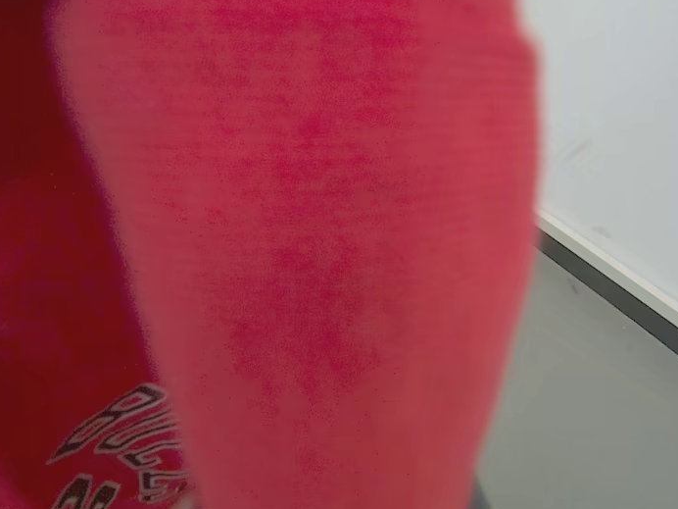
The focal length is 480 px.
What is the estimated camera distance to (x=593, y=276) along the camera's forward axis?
2.374ft

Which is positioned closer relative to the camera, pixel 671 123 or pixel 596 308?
pixel 671 123

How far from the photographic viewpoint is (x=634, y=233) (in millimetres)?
667

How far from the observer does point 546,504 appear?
49.8 centimetres

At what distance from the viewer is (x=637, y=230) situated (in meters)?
0.66

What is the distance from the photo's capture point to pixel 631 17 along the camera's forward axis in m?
0.55

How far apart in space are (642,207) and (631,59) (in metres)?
0.20

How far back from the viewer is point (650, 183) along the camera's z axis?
617mm

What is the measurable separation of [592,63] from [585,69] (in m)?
0.01

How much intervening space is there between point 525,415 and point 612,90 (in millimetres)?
433

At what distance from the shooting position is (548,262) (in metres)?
0.75

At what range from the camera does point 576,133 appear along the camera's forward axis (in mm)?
690

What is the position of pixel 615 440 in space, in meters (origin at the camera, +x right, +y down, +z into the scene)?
(0.320, 0.216, 0.539)

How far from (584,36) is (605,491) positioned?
55.8 centimetres

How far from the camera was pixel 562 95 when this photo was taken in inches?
27.04

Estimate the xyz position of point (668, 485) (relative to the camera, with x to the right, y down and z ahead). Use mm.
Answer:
(356, 251, 498)

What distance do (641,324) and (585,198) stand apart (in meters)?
0.20

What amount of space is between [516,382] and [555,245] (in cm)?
28.1

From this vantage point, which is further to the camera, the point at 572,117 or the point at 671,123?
the point at 572,117

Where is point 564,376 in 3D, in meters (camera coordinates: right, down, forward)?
(0.291, 0.157, 0.607)
